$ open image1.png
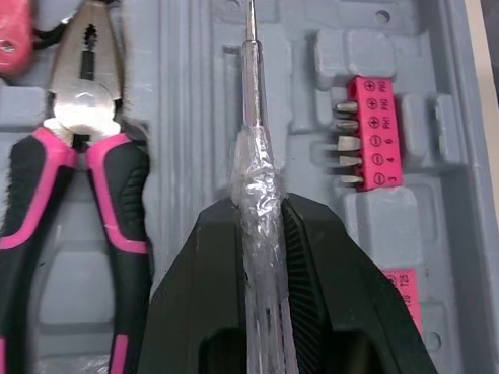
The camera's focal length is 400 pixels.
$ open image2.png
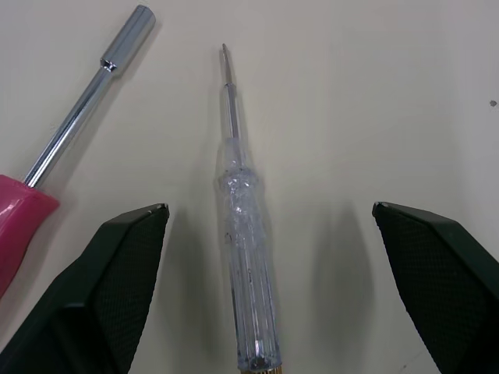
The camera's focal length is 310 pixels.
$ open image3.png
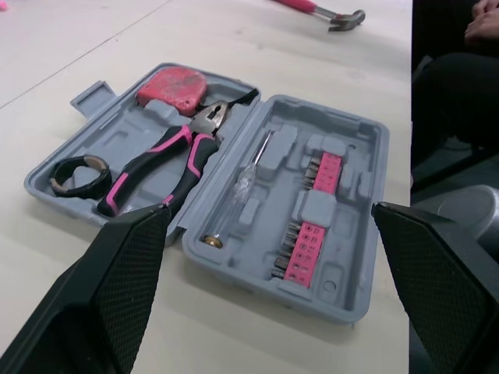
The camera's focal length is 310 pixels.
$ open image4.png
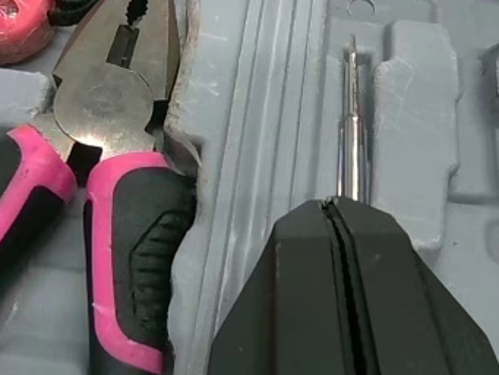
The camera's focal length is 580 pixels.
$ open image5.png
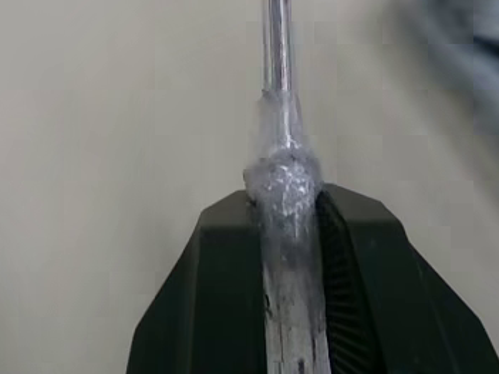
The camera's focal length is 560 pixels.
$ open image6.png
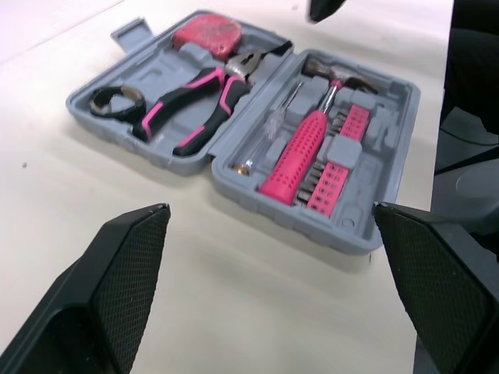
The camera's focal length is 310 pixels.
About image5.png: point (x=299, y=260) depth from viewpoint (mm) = 89
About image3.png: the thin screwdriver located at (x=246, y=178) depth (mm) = 240
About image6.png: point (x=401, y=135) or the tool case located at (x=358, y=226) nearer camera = tool case located at (x=358, y=226)
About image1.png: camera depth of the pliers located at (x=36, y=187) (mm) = 134
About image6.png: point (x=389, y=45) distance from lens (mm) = 368
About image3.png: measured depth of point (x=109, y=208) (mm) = 210
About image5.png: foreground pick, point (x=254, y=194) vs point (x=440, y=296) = point (x=440, y=296)
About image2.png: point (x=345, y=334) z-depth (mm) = 104
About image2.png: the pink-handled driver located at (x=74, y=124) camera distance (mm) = 117
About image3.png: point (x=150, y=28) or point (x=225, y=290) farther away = point (x=150, y=28)
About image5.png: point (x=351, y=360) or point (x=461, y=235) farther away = point (x=461, y=235)
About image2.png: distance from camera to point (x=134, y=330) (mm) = 73
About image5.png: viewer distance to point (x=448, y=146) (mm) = 183
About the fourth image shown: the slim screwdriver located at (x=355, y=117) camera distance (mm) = 131
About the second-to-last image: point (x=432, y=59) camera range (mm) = 191
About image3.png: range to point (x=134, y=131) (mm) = 269
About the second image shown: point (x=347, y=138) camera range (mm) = 125
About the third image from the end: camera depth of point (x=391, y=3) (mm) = 161
